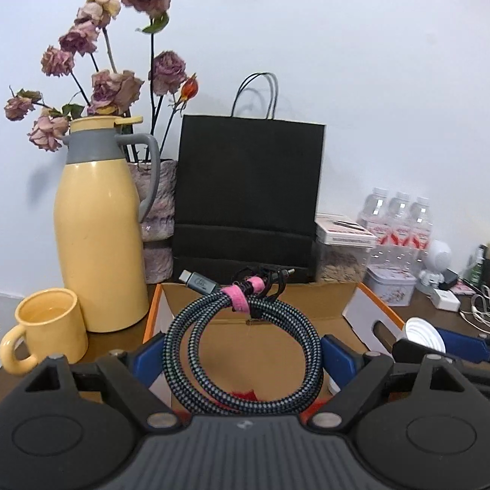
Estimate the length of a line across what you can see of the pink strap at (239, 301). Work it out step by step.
Real size ~ 2.0 cm
Edge pixels: (228, 286), (247, 313)
Apparent size = sqrt((247 - 228)**2 + (313 - 286)**2) = 33 px
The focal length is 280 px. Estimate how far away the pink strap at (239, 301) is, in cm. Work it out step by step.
Depth = focal length * real size / apparent size = 280 * 2.0 / 33 = 17.0 cm
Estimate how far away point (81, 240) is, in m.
0.328
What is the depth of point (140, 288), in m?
0.420
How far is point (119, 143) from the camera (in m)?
0.328
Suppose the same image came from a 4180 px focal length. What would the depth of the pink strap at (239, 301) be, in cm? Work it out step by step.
Depth = focal length * real size / apparent size = 4180 * 2.0 / 33 = 253.3 cm
